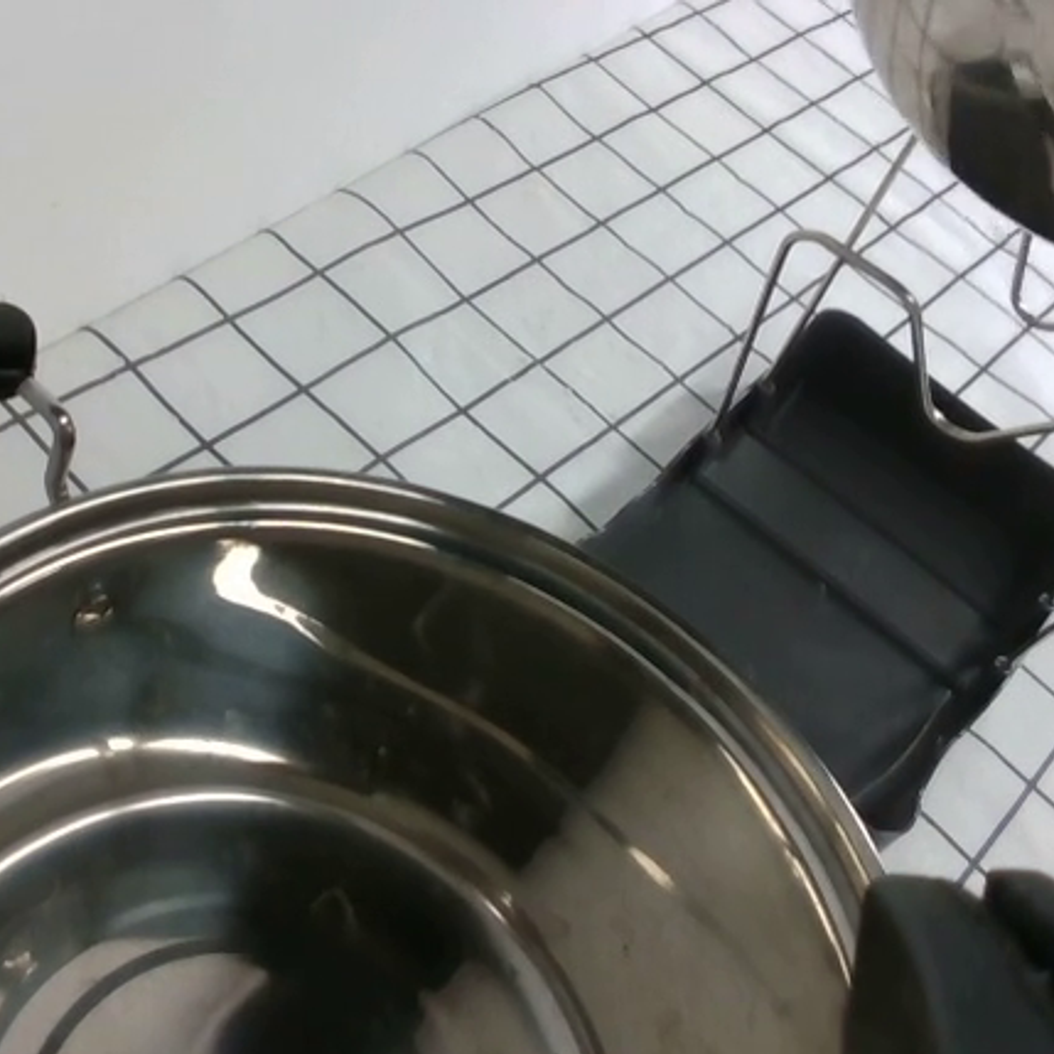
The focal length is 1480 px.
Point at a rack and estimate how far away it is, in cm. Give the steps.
Location: (868, 544)
Opposite edges: (742, 337), (1046, 638)
Size in pixels = √((1046 - 742)² + (638 - 337)²) = 428 px
True size ≈ 16.7 cm
Distance from the camera = focal length × true size / size in pixels = 1480 × 16.7 / 428 = 57.7 cm
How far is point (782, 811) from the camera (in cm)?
32.2
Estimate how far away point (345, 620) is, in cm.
35.9
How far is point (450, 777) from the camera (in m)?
0.380
